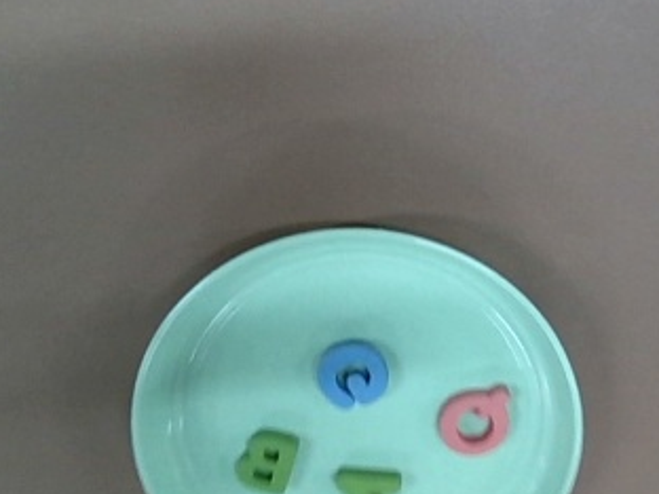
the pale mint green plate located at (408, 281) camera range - 35 cm
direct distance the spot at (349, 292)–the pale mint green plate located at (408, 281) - 3 cm
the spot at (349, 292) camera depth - 36 cm
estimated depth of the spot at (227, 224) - 36 cm
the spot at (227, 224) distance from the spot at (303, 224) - 3 cm
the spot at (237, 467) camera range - 39 cm
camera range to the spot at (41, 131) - 36 cm
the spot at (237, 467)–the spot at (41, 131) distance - 17 cm
